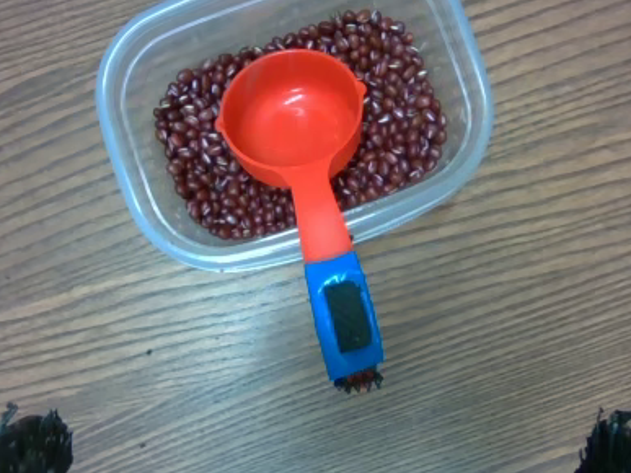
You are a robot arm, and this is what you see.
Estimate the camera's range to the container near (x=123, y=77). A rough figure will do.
About 9 in.
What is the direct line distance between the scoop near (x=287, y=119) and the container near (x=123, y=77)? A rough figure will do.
About 3 in.
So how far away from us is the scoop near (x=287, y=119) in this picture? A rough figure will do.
About 10 in.
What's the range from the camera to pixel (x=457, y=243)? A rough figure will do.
About 11 in.
